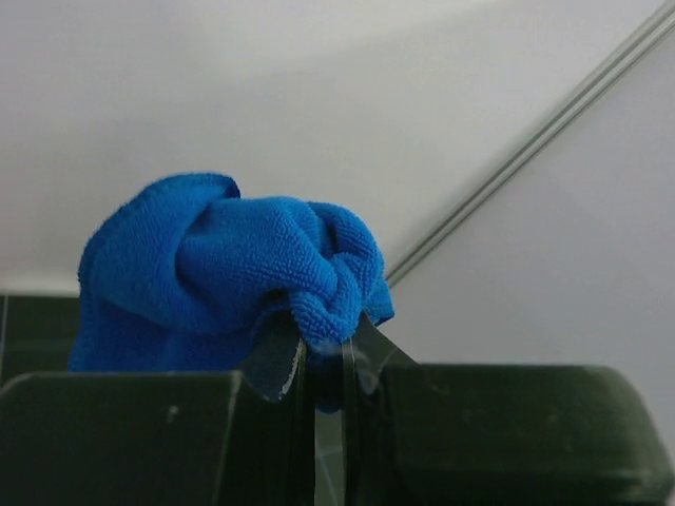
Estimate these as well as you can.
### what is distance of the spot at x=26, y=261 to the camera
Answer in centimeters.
Approximately 53.2 cm

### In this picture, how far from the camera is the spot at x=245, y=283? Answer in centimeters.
Approximately 10.4 cm

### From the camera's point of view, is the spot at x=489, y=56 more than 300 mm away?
Yep

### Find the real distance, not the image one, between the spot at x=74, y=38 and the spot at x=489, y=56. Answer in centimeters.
Approximately 50.8 cm

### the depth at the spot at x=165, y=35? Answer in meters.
Approximately 0.398 m

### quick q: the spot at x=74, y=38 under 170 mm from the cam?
Nope

